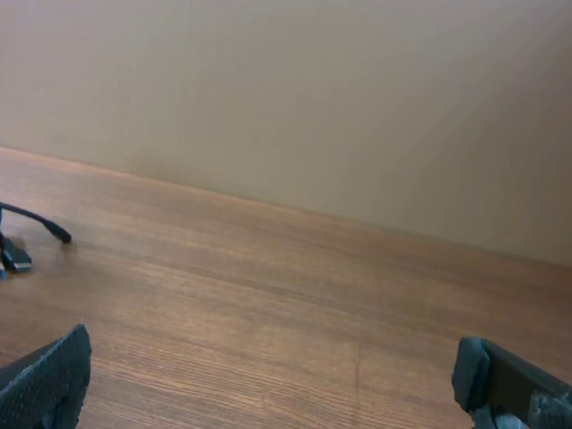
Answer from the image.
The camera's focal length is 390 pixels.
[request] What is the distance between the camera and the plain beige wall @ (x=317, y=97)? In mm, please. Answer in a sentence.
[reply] The plain beige wall @ (x=317, y=97) has a depth from the camera of 564 millimeters.
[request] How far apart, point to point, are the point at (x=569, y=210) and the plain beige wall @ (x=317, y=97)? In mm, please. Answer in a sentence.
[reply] The straight-line distance between the point at (x=569, y=210) and the plain beige wall @ (x=317, y=97) is 422 millimeters.
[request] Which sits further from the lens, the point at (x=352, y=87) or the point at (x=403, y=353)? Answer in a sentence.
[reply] Comparing how far the point at (x=403, y=353) and the point at (x=352, y=87) are from the camera, the farther is the point at (x=352, y=87).
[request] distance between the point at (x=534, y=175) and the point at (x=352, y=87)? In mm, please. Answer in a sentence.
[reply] The Euclidean distance from the point at (x=534, y=175) to the point at (x=352, y=87) measures 303 millimeters.
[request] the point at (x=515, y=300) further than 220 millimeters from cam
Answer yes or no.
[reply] yes
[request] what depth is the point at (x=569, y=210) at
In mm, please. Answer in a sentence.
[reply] The depth of the point at (x=569, y=210) is 595 millimeters.
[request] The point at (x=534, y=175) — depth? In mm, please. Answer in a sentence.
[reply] The image puts the point at (x=534, y=175) at a depth of 578 millimeters.
